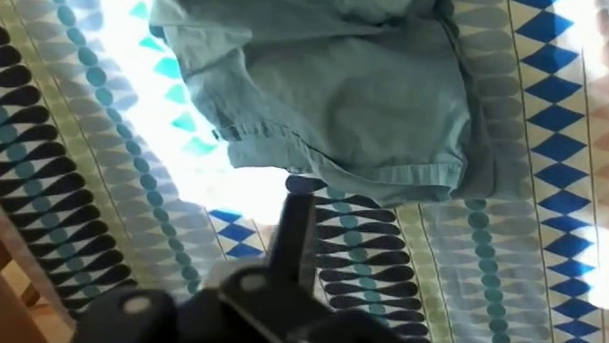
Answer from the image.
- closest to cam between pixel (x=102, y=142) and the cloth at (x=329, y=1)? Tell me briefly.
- The cloth at (x=329, y=1), by the look of it.
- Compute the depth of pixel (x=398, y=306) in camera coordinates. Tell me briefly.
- It's about 25.1 inches away.
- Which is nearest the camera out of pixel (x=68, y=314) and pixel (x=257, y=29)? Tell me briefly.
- Pixel (x=257, y=29) sits closer.
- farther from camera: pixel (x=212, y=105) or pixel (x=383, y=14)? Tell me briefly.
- My answer is pixel (x=212, y=105).
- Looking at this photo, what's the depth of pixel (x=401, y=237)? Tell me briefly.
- Close to 23.0 inches.
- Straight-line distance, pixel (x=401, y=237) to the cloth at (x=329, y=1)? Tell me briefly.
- I get 9.4 inches.
